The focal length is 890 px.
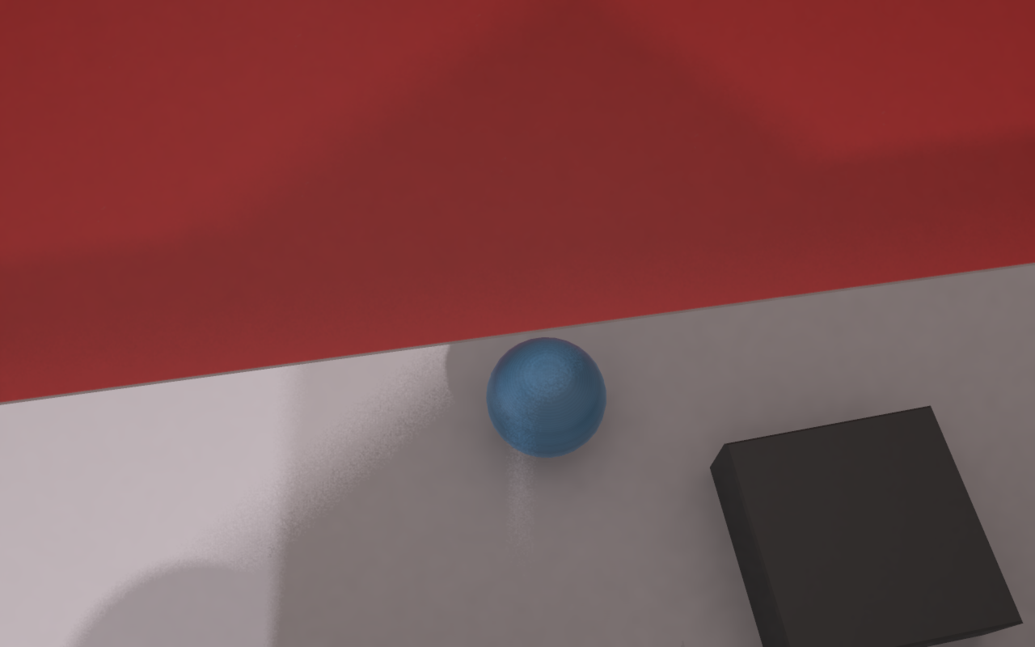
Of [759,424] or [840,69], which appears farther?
[840,69]

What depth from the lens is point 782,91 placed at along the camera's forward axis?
3.861 ft

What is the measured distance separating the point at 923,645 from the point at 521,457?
0.14 m

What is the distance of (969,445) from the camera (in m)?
0.31

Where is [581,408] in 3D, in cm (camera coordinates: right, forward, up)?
(2.0, 28.0, -2.7)

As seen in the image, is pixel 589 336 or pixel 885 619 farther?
pixel 589 336

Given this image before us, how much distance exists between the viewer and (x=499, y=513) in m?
0.30

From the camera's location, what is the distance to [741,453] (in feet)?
0.92

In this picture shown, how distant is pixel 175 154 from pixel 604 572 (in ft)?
3.31

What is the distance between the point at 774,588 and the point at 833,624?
0.02m

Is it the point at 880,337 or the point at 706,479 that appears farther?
the point at 880,337

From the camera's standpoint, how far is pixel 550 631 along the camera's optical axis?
28.2cm

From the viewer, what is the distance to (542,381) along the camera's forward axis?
27.7 cm

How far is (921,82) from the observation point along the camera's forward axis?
46.59 inches

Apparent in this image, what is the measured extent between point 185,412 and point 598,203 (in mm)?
832

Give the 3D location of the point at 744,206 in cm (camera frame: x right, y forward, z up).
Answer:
(27.8, 109.6, 14.3)

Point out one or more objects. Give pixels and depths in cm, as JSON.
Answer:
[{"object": "box", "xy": [860, 536], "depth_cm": 26.9}]

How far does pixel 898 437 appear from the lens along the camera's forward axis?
0.928 feet
